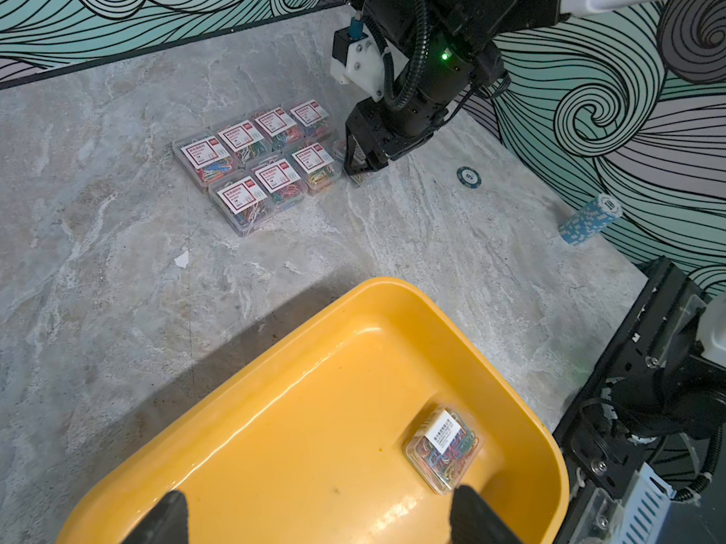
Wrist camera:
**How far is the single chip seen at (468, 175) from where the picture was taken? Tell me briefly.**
Looks like 59.8 centimeters.

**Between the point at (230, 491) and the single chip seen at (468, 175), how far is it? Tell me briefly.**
Around 51.2 centimeters, point to point.

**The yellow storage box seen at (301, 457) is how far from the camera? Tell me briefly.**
I'd estimate 32.1 centimeters.

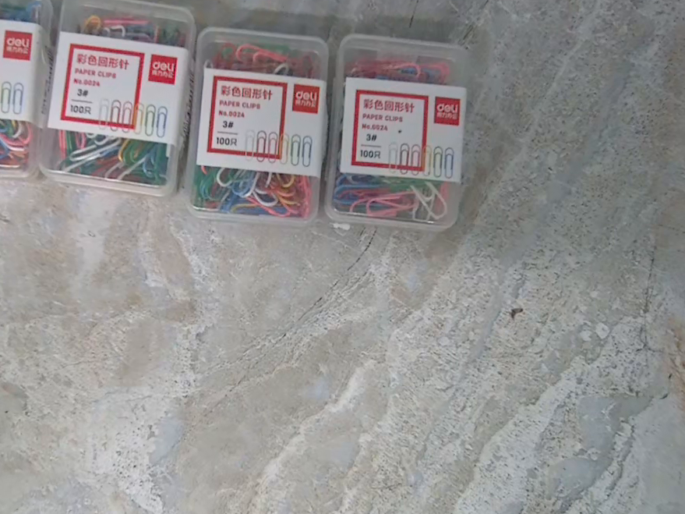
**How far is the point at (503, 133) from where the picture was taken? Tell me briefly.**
Looks like 25.1 centimeters.

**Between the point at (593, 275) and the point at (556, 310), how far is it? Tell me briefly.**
Around 2.2 centimeters, point to point.

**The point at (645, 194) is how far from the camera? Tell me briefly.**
I'd estimate 26.1 centimeters.

